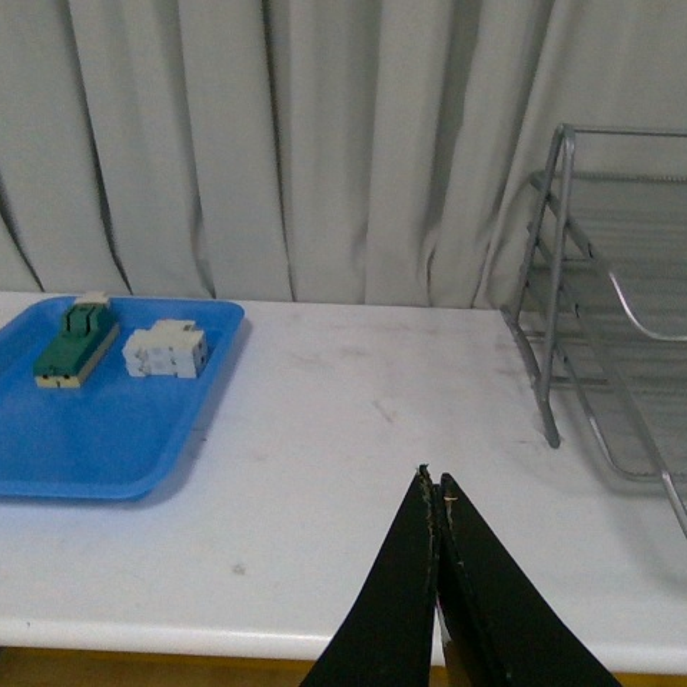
Measured across, the white blocky component @ (171,347) comes to 8.6 cm.
In camera coordinates, the white blocky component @ (171,347) has a depth of 61.1 cm.
